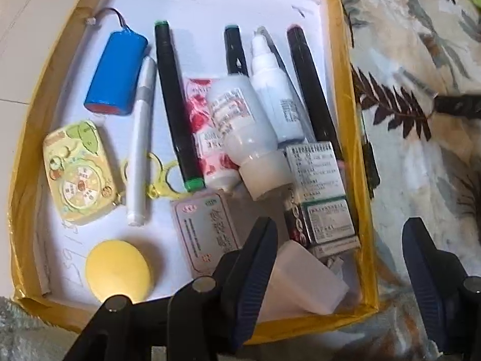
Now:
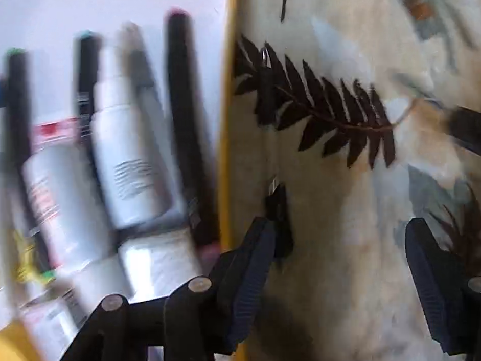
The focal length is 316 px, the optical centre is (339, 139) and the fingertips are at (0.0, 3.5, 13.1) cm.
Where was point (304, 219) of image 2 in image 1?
[383, 166]
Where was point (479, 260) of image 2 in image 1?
out of view
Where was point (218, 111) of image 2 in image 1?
[329, 89]
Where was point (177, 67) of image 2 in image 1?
[305, 58]
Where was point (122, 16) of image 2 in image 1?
[255, 23]
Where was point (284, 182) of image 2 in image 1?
[369, 141]
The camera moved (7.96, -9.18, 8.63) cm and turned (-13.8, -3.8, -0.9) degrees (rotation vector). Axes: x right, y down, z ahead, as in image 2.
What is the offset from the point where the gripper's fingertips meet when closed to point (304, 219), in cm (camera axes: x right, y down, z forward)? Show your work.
Same point in image 1: (383, 166)
Lens distortion: small
Without the rotation = (383, 166) rotated by (13.8, 3.8, 0.9) degrees = (405, 90)
Parallax in y = 90 - 219 = -129 px
Pixels from centre = 90 - 139 = -49 px
Depth = (focal length · move down - pixels from centre · move ahead) / parallax = (316 · (-9.18) - (-49) · 8.63) / (-129) = (-2900.88 - (-422.87)) / (-129) = -2478.01 / (-129) = 19.2 cm
Right of the camera ≈ -2.2 cm
Down from the camera ≈ 5.0 cm
From the fingertips = (right, down, depth) - fingertips = (-2.2, 5.0, 19.2) - (0.0, 3.5, 13.1) = (-2.2, 1.5, 6.1) cm
Between the fingers? no
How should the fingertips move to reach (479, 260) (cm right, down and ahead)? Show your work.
Same point in image 1: out of view, so can't triangulate
Depth ≈ 22.9 cm
Right of the camera ≈ 11.5 cm
Down from the camera ≈ 9.9 cm
From the fingertips = (right, down, depth) - fingertips = (11.5, 9.9, 22.9) - (0.0, 3.5, 13.1) = (11.5, 6.4, 9.8) cm
Between the fingers? no
